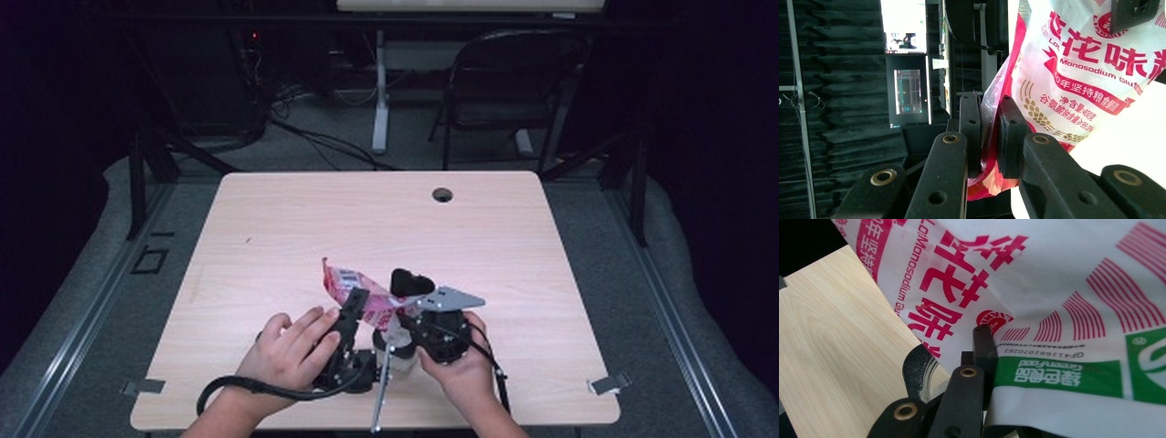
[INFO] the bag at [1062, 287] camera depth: 6.8 centimetres
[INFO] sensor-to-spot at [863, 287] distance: 31.5 centimetres
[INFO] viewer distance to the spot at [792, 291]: 33.4 centimetres
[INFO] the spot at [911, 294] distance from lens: 9.1 centimetres
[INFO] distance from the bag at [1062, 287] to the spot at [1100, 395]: 3.6 centimetres
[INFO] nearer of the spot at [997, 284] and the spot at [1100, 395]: the spot at [1100, 395]
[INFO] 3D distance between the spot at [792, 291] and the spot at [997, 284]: 40.9 centimetres
